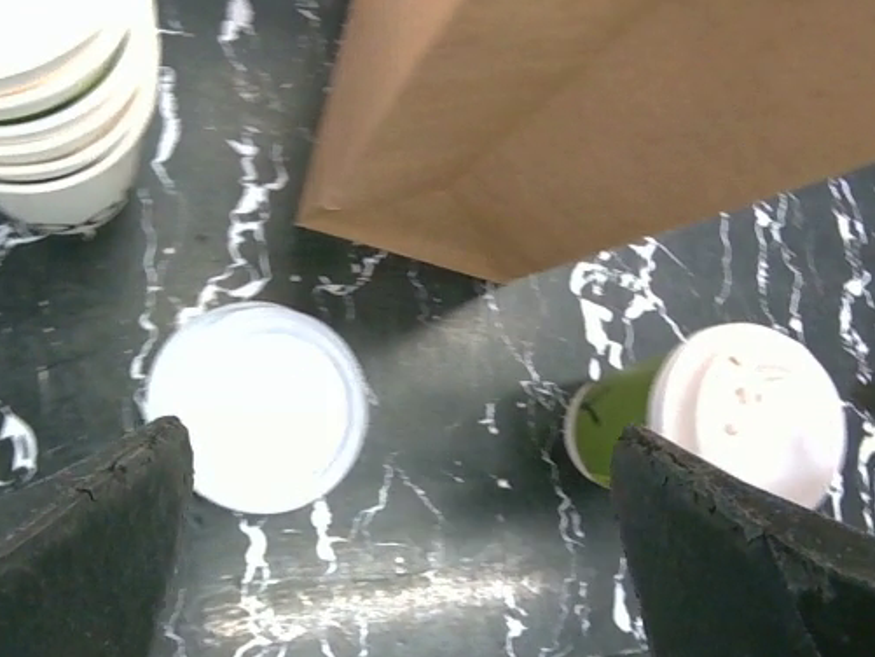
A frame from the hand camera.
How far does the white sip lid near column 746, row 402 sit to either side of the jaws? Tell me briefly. Something like 5.6 inches to the right.
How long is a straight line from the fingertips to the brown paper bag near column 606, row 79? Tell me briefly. 4.9 inches in a straight line.
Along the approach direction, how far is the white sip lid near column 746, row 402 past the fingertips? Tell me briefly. 4.0 inches or so.
